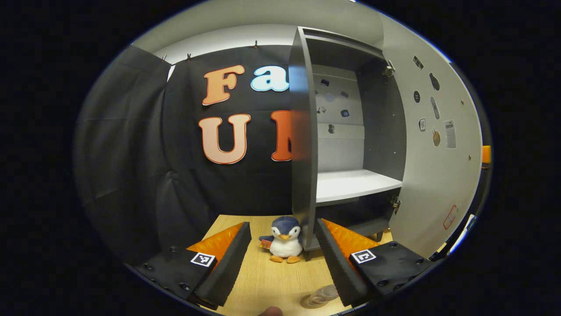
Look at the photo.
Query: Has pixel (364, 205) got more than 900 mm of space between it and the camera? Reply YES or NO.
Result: NO
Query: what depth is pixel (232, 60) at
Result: Looks like 727 mm.
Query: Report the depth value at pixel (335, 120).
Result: Pixel (335, 120) sits about 603 mm away.
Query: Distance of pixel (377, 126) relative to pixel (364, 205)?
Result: Around 431 mm, point to point.
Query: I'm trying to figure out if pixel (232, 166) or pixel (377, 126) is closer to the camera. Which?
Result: Pixel (377, 126).
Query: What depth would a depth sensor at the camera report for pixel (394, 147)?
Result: I'd estimate 407 mm.
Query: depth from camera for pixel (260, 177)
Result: About 815 mm.
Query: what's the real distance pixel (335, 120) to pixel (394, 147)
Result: Approximately 311 mm.
